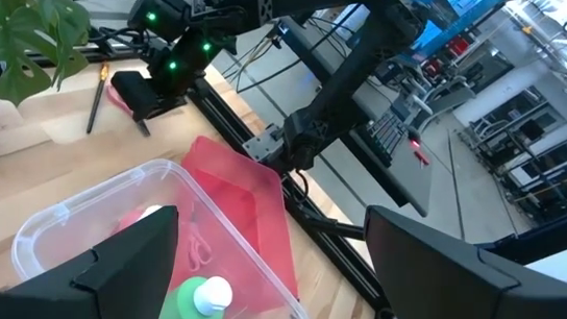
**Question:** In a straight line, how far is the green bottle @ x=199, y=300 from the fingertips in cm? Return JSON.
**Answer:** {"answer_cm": 21.1}

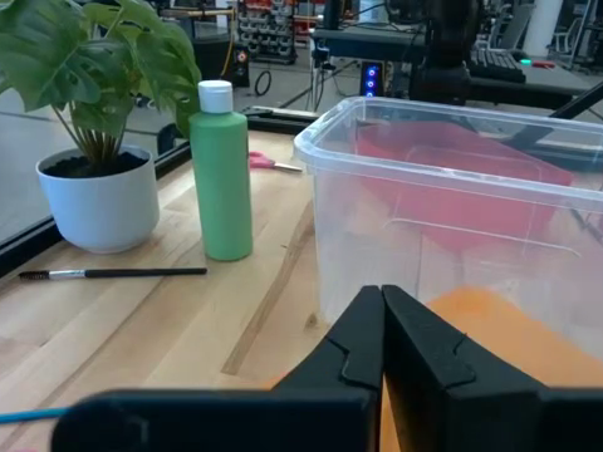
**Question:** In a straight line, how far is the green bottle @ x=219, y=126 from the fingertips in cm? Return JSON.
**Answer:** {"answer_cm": 27.4}

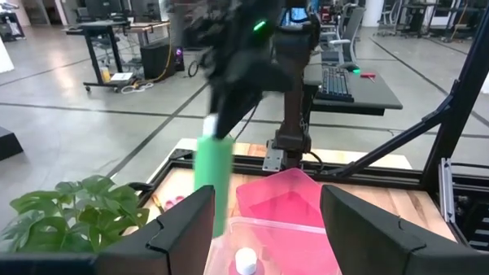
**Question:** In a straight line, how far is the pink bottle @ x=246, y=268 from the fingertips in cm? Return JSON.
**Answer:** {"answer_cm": 26.2}

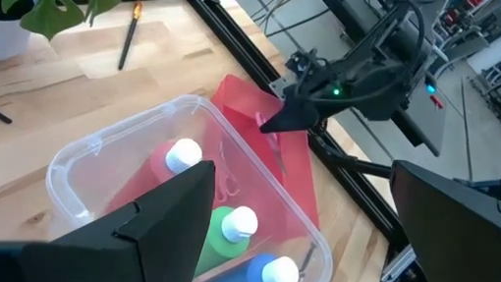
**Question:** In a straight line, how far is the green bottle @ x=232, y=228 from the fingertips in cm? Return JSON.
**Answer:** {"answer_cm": 19.9}

